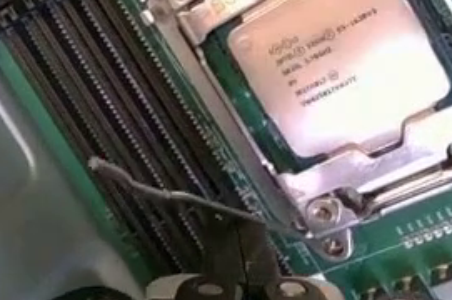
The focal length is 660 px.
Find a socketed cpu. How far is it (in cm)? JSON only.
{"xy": [361, 60], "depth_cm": 15.6}
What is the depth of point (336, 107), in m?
0.16
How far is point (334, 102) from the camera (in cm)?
16.1
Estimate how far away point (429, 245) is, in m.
0.17
